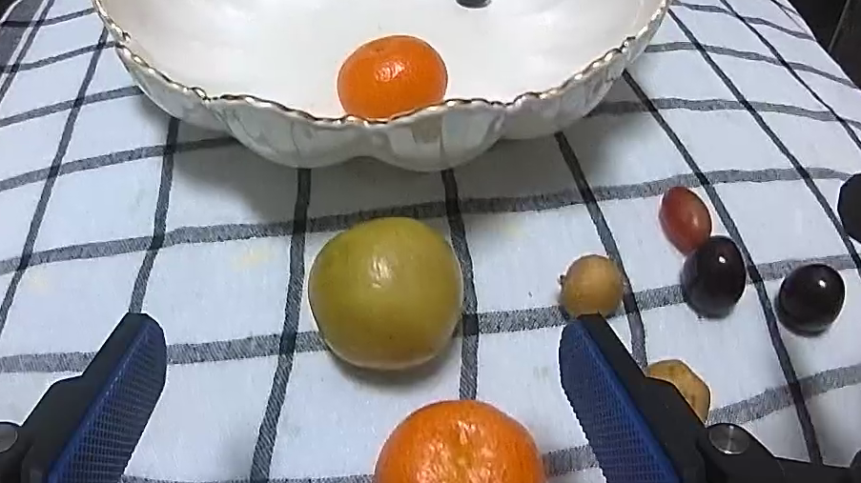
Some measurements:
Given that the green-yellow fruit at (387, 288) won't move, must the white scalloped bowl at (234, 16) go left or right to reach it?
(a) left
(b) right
(b)
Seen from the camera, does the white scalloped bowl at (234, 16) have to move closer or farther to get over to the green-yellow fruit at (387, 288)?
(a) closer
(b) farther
(a)
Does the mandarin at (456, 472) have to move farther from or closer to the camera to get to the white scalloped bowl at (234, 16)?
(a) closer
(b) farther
(b)
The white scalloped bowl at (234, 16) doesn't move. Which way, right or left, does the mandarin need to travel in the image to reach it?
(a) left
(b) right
(a)
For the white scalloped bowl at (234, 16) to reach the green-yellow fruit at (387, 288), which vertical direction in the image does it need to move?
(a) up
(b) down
(b)
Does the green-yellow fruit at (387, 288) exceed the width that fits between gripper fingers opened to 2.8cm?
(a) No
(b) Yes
(b)
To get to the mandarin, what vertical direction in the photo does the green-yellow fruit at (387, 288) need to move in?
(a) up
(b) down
(b)
